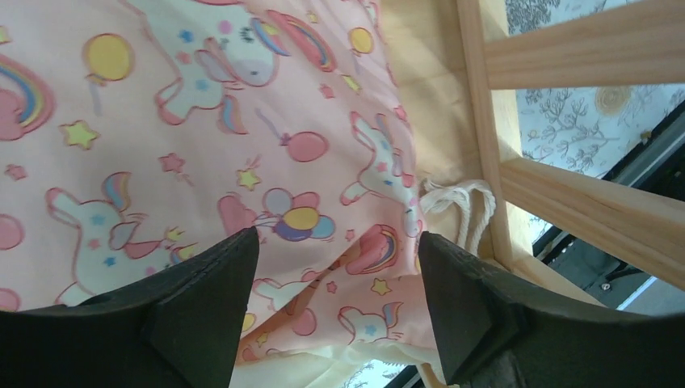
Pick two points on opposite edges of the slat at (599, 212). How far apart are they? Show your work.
Actual size ≈ 2.8 cm
Edges: (586, 240), (614, 183)
Apparent size = √((614 − 586)² + (240 − 183)²) = 64 px
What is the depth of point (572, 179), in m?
0.167
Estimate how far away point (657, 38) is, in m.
0.103
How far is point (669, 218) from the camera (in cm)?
11.8
